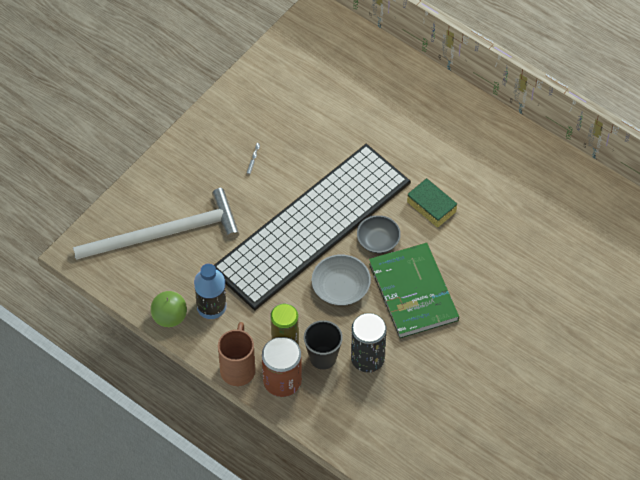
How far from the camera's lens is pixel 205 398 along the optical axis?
4.720 meters

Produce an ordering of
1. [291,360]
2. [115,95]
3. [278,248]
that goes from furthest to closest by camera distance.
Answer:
[115,95], [278,248], [291,360]

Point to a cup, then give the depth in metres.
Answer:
(323, 343), 3.905 metres

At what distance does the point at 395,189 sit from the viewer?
4093mm

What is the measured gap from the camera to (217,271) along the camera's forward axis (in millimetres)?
3884

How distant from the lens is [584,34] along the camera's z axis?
5.289m

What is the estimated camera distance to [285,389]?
3.828 metres

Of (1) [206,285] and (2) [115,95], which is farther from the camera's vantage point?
(2) [115,95]

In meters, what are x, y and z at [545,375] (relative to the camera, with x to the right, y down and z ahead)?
(0.434, 0.261, 3.880)

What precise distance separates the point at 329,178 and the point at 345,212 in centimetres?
8.9

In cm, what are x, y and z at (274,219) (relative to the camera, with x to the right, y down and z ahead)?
(-9.1, -4.1, 405.6)

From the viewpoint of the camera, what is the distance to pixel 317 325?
3859mm

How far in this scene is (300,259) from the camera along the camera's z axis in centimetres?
400.5

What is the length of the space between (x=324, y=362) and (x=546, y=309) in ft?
1.505

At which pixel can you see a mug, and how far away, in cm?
(236,356), 390.0 cm

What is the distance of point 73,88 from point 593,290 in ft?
5.786

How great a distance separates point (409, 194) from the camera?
406.6 centimetres

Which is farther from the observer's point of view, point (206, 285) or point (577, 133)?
point (577, 133)

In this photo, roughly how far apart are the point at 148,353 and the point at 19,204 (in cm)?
54.3
